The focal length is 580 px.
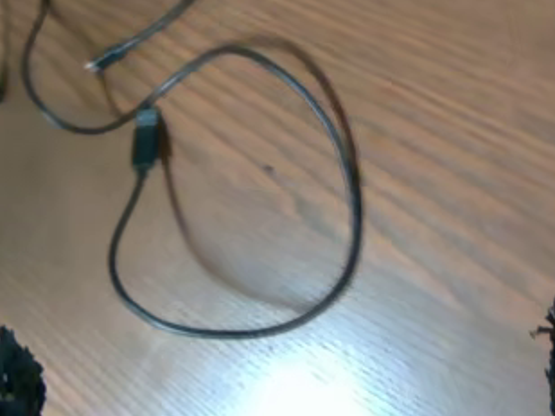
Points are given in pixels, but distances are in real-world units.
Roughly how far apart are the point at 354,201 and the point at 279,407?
0.391 feet

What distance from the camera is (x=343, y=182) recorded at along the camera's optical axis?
0.31 meters

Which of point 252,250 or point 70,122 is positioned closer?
point 252,250

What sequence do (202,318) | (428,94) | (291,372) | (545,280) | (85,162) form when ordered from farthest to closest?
(85,162), (202,318), (291,372), (428,94), (545,280)

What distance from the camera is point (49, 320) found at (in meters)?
0.39

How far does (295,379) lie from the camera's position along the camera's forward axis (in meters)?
0.32

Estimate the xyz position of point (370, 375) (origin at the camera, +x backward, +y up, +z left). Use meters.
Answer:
(-0.304, -0.085, -0.047)

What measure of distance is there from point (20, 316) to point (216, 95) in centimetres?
20.7

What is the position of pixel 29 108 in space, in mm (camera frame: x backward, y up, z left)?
(-407, 71, 176)

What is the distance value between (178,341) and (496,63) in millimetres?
234

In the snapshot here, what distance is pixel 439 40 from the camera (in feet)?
0.96

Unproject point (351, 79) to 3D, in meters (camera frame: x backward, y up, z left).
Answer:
(-0.312, 0.070, -0.040)

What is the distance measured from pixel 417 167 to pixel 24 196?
0.27m

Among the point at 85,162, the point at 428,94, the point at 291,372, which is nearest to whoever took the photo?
the point at 428,94

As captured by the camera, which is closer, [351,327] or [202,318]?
[351,327]

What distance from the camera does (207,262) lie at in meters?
0.34

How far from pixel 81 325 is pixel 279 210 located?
15.7 centimetres

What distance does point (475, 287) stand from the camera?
284 millimetres

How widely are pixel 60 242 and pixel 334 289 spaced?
19.4cm

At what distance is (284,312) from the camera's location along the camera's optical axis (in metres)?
0.32

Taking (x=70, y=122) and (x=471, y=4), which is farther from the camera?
(x=70, y=122)

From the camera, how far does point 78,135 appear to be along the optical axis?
0.39 meters

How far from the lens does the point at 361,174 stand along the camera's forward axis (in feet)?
1.01
